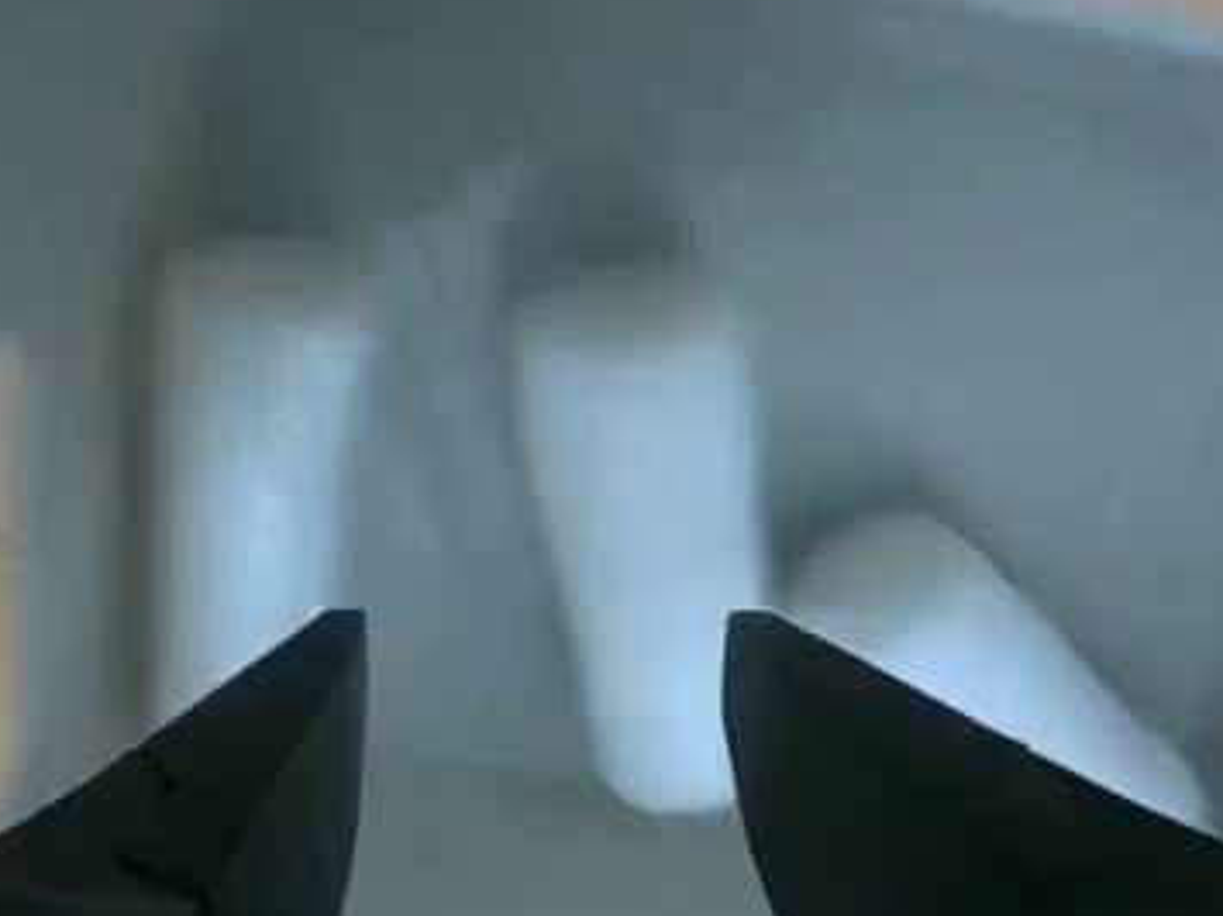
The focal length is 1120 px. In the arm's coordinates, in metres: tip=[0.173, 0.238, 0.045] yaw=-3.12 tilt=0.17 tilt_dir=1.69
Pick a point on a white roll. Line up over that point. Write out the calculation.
White roll: at (632, 380)
Where the gripper would land: (530, 411)
Offset right in the image ≈ 0.013 m
Offset up in the image ≈ 0.006 m
Image right, in the arm's axes = (cos(yaw), sin(yaw)) = (cos(-3.12), sin(-3.12)) = (-1.000, -0.022)
Image up, in the arm's axes = (-sin(yaw), cos(yaw)) = (0.022, -1.000)
Move = offset right × image right + offset up × image up = 0.013 × (-1.000, -0.022) + 0.006 × (0.022, -1.000) = (-0.013, -0.006) m
Goal = tip + move = (0.173, 0.238) + (-0.013, -0.006) = (0.160, 0.232) m
Distance to move = √((-0.013)² + (-0.006)²) = 0.014 m
Lined up to begin with (within 0.02 m)? 0.014 < 0.02, so yes
